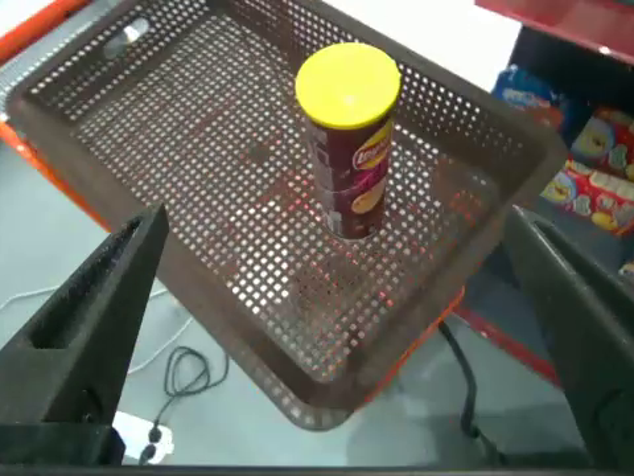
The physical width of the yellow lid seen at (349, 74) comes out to 7.0 cm.
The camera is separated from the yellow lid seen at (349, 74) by 29.7 cm.
